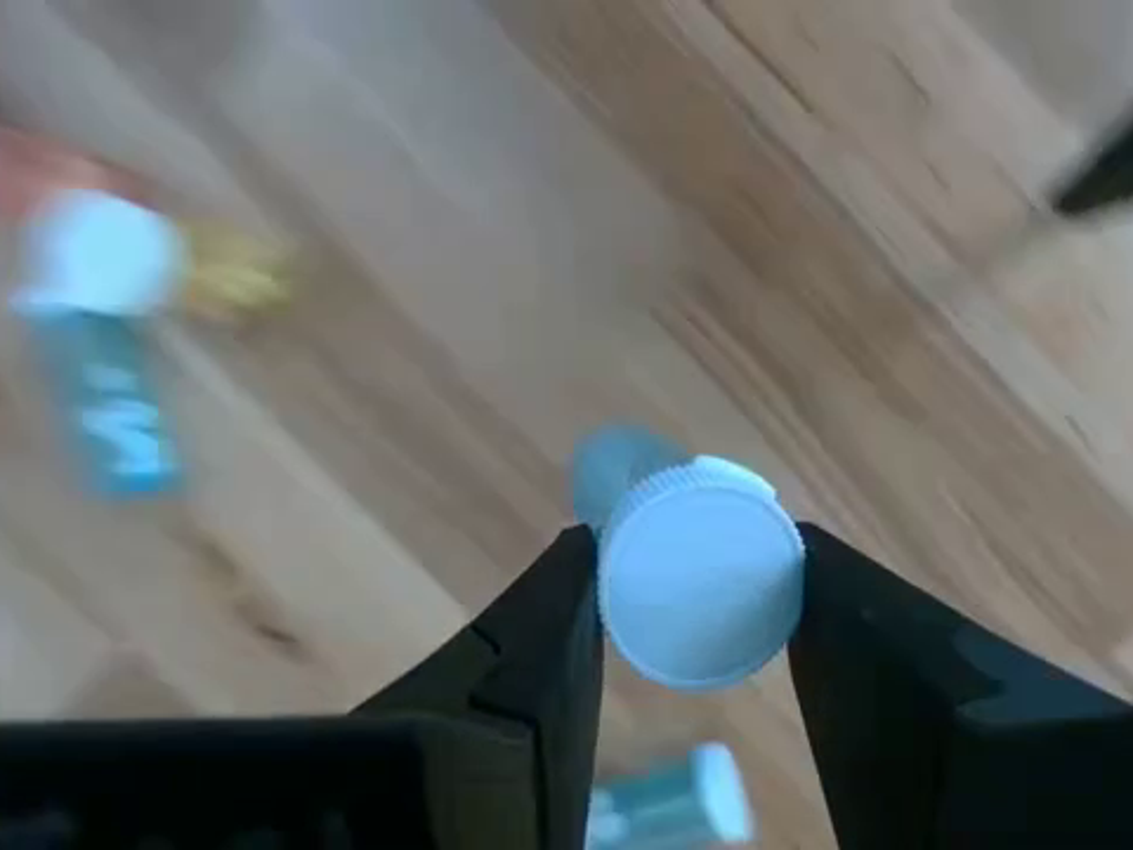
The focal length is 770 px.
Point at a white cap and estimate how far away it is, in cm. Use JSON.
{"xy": [699, 572], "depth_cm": 9.0}
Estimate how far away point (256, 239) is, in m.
0.227
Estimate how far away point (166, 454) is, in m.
0.235
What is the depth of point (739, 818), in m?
0.237
